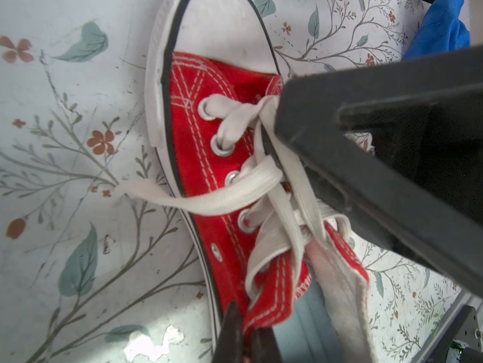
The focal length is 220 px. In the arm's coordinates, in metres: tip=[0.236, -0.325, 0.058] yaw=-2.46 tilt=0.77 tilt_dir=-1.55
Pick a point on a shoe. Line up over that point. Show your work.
Shoe: at (197, 153)
Where the gripper would land: (212, 283)
Error right in the picture ≈ -0.024 m
Error up in the picture ≈ 0.063 m
Picture right, in the arm's axes = (cos(yaw), sin(yaw)) = (cos(-2.46), sin(-2.46)) = (-0.777, -0.630)
Picture up, in the arm's axes = (-sin(yaw), cos(yaw)) = (0.630, -0.777)
Move = error right · picture right + error up · picture up = -0.024 · (-0.777, -0.630) + 0.063 · (0.630, -0.777) = (0.058, -0.034) m
Target = tip + move = (0.236, -0.325) + (0.058, -0.034) = (0.294, -0.359) m
Length of the move = √(0.058² + (-0.034)²) = 0.067 m
Lined up before the move (within 0.02 m)? 0.067 ≥ 0.02, so no
